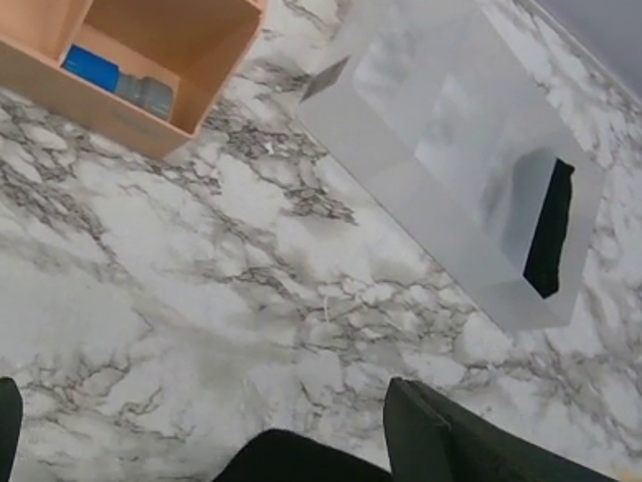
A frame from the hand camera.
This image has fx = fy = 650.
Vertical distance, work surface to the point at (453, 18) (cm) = 3
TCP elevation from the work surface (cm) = 21
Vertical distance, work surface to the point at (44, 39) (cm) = 3
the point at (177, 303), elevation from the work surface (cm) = 0
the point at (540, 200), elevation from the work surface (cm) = 5
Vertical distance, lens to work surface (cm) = 34
